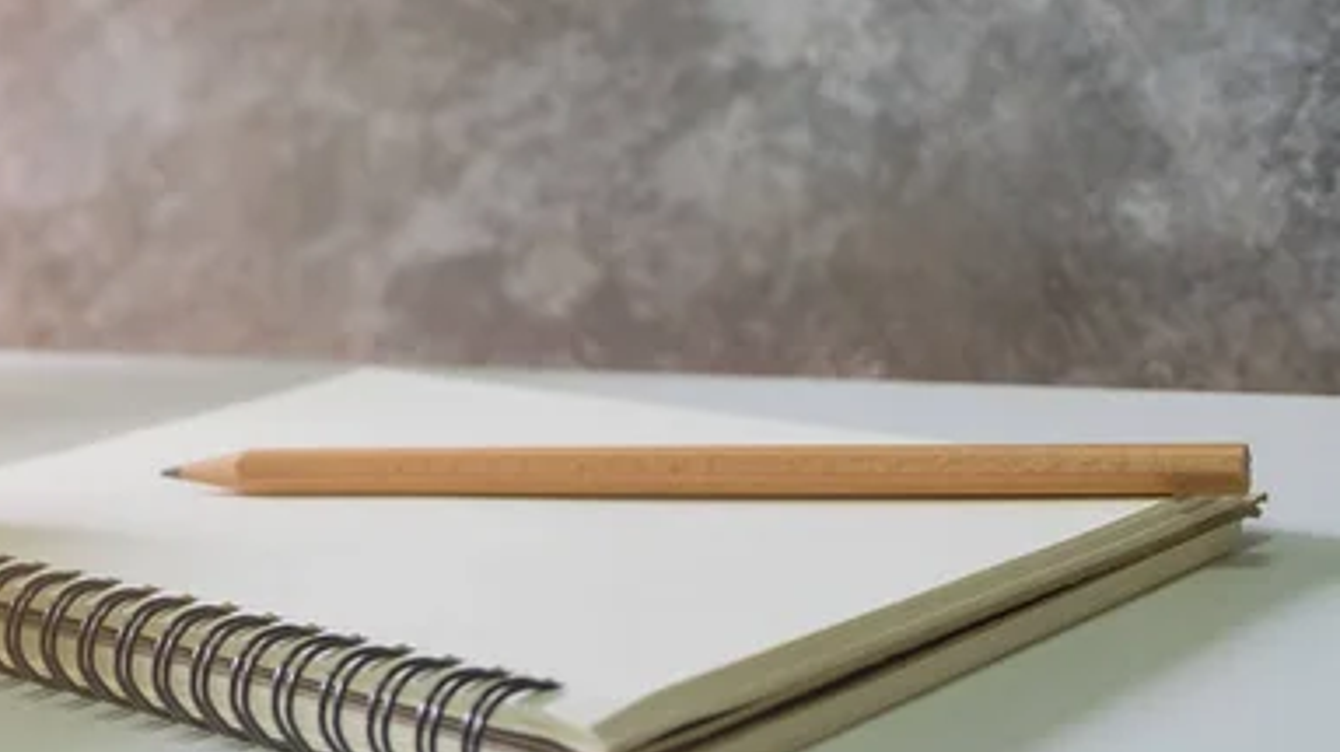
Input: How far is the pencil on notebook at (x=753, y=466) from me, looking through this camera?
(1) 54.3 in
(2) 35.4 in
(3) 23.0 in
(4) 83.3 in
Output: 3
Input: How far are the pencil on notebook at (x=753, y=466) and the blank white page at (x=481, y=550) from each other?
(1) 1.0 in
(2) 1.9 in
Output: 2
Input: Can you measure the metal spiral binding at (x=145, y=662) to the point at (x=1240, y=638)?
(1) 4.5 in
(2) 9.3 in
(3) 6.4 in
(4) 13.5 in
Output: 3
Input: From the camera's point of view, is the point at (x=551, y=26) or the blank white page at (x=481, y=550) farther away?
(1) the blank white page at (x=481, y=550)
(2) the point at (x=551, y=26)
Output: 2
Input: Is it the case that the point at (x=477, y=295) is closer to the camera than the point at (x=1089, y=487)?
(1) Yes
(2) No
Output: 2
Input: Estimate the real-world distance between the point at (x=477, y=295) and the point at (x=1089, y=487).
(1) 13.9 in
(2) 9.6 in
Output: 2
